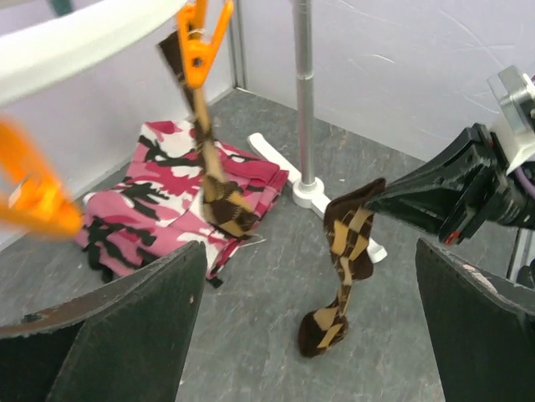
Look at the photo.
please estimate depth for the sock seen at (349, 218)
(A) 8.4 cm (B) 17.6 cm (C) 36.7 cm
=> (C) 36.7 cm
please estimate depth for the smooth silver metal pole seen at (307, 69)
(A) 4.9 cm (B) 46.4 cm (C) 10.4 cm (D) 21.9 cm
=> (B) 46.4 cm
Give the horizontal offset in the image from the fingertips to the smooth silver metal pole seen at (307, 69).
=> Left by 0.5 cm
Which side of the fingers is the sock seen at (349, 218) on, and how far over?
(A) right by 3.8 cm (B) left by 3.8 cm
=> (A) right by 3.8 cm
